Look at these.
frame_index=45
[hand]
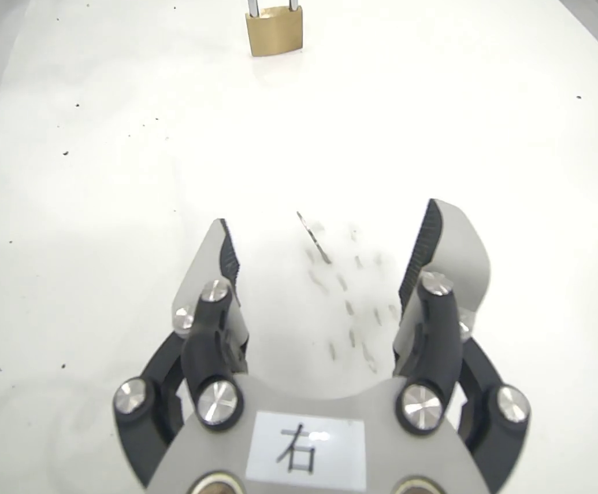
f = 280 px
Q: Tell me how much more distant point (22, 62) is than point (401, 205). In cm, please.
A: 5.3 cm
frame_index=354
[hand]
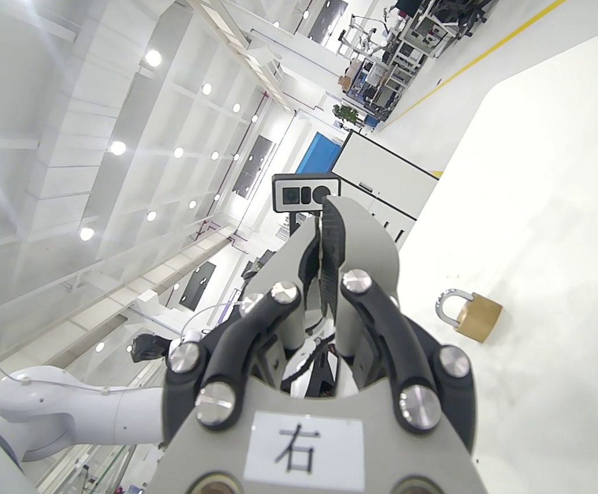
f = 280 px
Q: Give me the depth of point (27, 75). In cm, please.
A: 227.8 cm
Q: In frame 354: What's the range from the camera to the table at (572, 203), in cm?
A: 23.0 cm
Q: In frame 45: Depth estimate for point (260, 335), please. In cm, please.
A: 14.6 cm
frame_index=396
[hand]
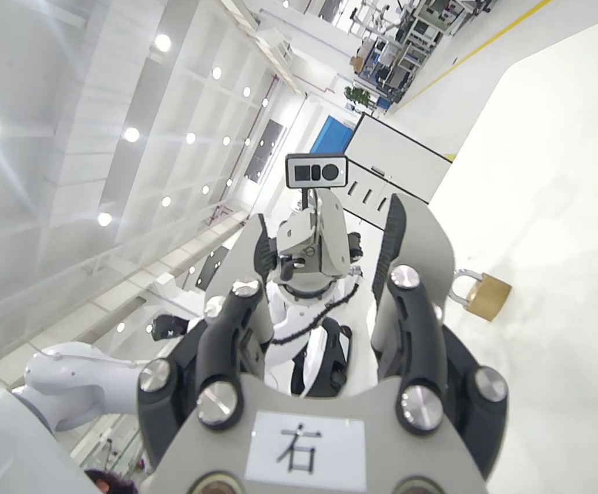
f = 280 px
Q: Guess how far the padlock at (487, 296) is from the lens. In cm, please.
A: 29.6 cm
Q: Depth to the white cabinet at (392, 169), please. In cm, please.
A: 215.2 cm
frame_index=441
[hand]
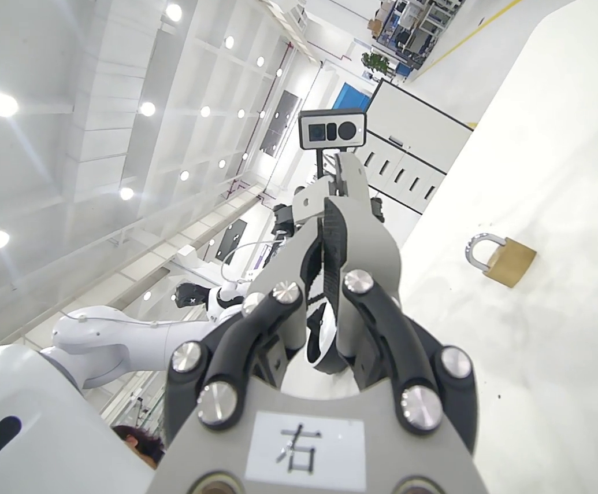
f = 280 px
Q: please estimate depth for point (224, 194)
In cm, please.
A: 650.9 cm
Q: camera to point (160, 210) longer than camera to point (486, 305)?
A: yes
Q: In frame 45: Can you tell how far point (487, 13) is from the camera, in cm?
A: 23.4 cm
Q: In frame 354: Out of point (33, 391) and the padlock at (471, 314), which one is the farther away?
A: point (33, 391)
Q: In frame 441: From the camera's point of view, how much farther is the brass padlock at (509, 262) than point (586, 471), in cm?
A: 11.3 cm
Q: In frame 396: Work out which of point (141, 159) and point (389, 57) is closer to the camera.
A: point (141, 159)
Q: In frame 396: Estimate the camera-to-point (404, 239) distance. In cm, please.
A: 10.4 cm
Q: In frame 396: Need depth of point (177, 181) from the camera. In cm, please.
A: 598.1 cm
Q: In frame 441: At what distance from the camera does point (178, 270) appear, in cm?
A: 514.9 cm
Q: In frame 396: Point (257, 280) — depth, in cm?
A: 10.7 cm
